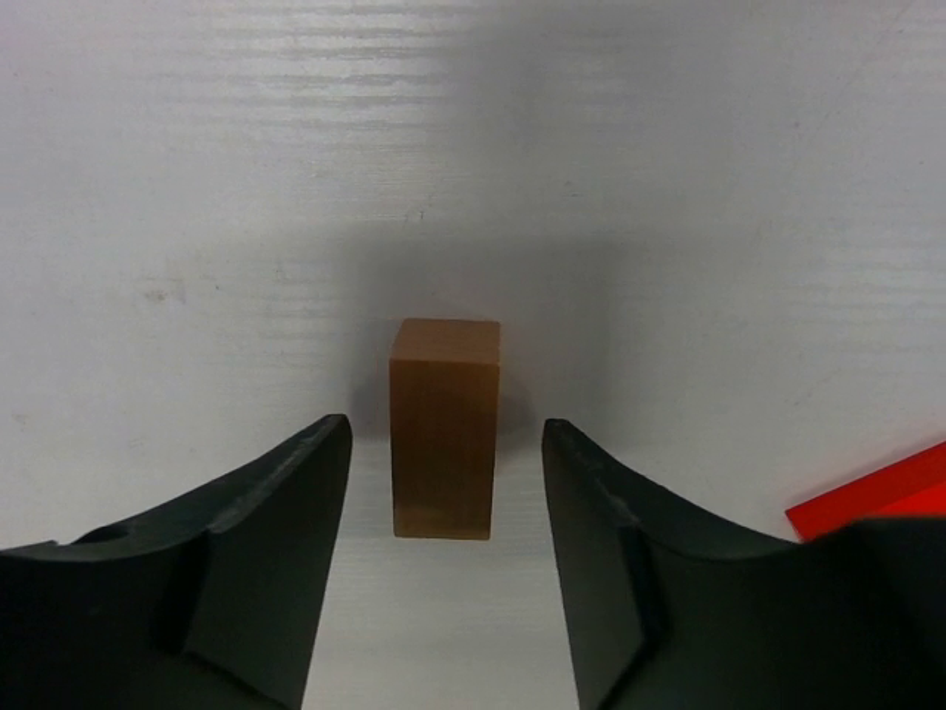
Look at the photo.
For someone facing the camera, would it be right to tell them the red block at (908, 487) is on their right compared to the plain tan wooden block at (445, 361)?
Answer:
no
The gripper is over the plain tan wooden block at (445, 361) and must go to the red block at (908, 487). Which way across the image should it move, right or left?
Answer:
right
